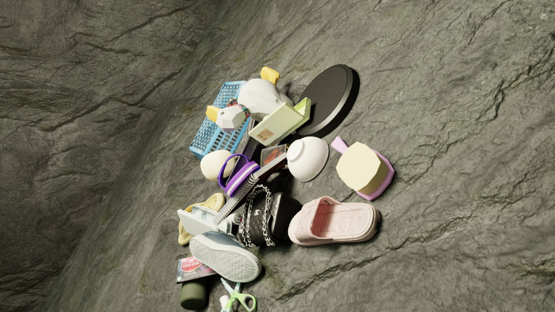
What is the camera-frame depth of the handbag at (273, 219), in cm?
94.9
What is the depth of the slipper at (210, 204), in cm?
132.6
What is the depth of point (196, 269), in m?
1.079
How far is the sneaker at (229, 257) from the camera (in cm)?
101.4
